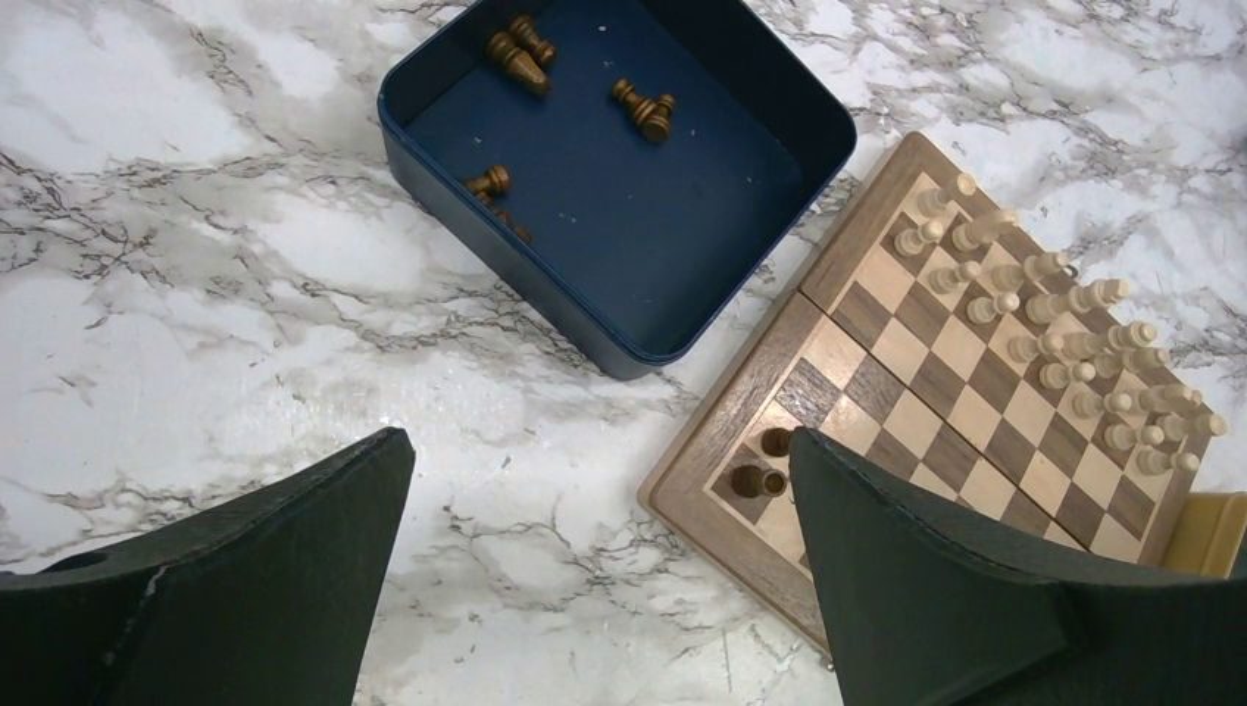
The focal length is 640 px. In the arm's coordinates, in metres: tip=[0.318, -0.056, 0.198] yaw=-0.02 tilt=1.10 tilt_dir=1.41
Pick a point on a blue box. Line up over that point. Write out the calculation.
Blue box: pixel (691, 221)
Where the gripper would land: (516, 473)
Offset right in the image ~ 0.095 m
Offset up in the image ~ 0.144 m
Image right, in the arm's axes = (cos(yaw), sin(yaw)) = (cos(-0.02), sin(-0.02)) = (1.000, -0.020)
Image up, in the arm's axes = (-sin(yaw), cos(yaw)) = (0.020, 1.000)
Move = offset right * image right + offset up * image up = 0.095 * (1.000, -0.020) + 0.144 * (0.020, 1.000) = (0.098, 0.142) m
Target = tip + move = (0.318, -0.056) + (0.098, 0.142) = (0.416, 0.086) m
Distance to move = sqrt(0.098**2 + 0.142**2) = 0.173 m
Already lined up (within 0.02 m)? 0.173 >= 0.02, so no
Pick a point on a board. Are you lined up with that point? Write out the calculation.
Board: pixel (963, 375)
Where the gripper would land: (516, 473)
Offset right in the image ~ 0.256 m
Offset up in the image ~ 0.056 m
Image right, in the arm's axes = (cos(yaw), sin(yaw)) = (cos(-0.02), sin(-0.02)) = (1.000, -0.020)
Image up, in the arm's axes = (-sin(yaw), cos(yaw)) = (0.020, 1.000)
Move = offset right * image right + offset up * image up = 0.256 * (1.000, -0.020) + 0.056 * (0.020, 1.000) = (0.257, 0.051) m
Target = tip + move = (0.318, -0.056) + (0.257, 0.051) = (0.575, -0.005) m
Distance to move = sqrt(0.257**2 + 0.051**2) = 0.262 m
Lined up (within 0.02 m)? 0.262 >= 0.02, so no
